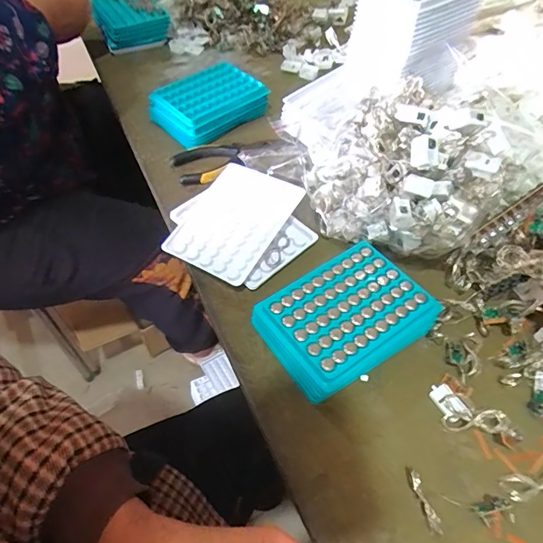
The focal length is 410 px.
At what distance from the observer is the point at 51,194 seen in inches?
25.81

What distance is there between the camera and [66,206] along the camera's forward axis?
0.613m

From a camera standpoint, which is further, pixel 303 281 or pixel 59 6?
pixel 59 6

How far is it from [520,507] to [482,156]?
282 mm

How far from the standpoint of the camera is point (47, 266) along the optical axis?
1.961ft

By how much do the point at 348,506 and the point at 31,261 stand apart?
541mm

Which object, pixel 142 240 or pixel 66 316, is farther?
pixel 66 316

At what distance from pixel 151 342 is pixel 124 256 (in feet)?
1.613

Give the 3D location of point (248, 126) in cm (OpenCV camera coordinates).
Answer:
(-3.3, -19.4, 56.2)

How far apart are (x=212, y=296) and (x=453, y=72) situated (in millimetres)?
466

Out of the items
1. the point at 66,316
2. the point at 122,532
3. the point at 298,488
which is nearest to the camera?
the point at 122,532

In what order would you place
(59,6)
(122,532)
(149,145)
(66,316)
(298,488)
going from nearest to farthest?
(122,532) < (298,488) < (149,145) < (59,6) < (66,316)

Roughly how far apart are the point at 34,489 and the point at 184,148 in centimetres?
38.8

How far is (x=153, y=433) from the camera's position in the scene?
50.0 cm

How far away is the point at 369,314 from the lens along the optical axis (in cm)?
34.6

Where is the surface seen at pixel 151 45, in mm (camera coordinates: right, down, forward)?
(-200, -371, 682)

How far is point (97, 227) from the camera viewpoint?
627mm

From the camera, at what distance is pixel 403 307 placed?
0.353 m

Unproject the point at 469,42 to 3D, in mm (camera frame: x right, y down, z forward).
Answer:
(270, -314, 615)

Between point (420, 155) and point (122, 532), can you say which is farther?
point (420, 155)

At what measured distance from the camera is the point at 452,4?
20.49 inches

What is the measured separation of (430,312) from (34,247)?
53.5 centimetres

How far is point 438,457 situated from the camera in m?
0.311
